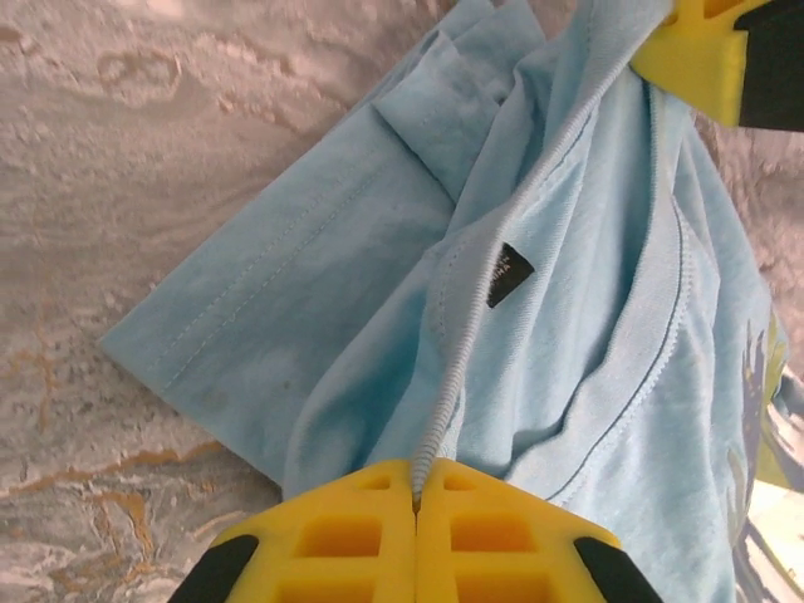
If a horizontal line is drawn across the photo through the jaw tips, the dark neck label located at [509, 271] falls above it.
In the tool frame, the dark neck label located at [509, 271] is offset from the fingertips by 25 mm right, 22 mm up and 55 mm forward.
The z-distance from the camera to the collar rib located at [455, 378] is 95 mm.
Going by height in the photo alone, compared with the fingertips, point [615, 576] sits lower.
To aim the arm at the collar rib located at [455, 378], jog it 8 mm right and 18 mm up.
